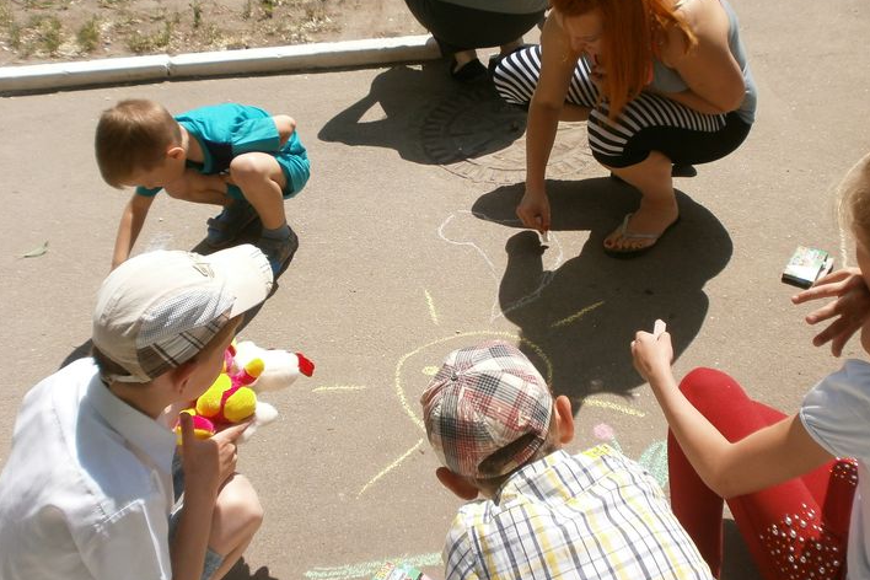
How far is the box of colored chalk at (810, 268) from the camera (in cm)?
324.6
